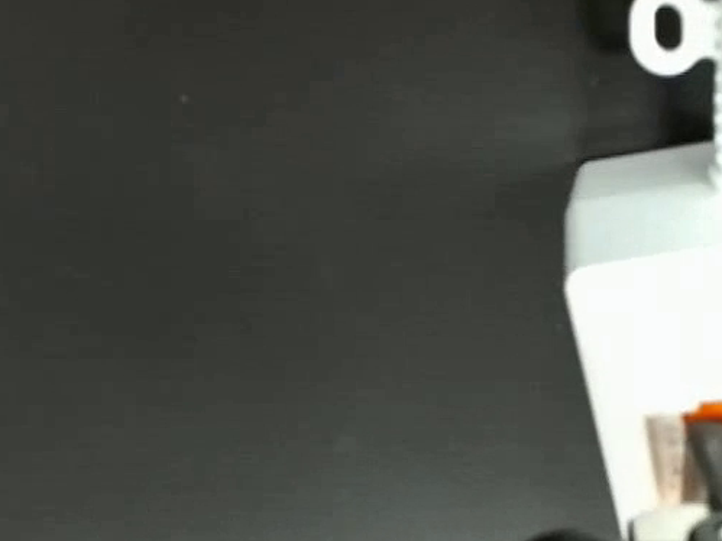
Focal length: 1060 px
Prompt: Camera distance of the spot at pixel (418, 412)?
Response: 22.1 cm.

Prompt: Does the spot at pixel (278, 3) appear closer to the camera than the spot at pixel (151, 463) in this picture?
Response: Yes.

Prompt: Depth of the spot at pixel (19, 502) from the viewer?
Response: 25.7 cm.

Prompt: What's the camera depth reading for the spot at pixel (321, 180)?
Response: 19.7 cm.

